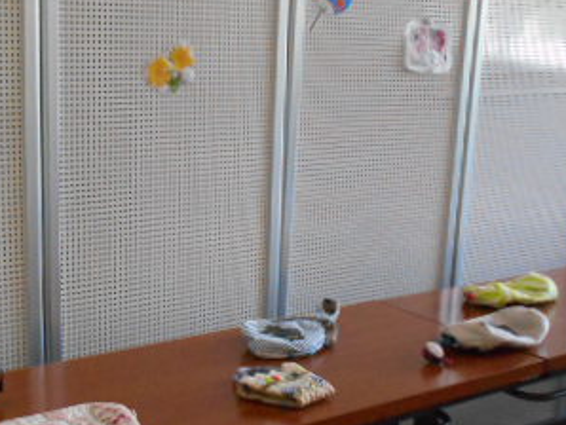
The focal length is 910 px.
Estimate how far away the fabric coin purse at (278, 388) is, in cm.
158.5
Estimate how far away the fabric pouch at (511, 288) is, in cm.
218.5
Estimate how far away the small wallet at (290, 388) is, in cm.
158.5
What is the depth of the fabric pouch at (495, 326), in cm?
187.4
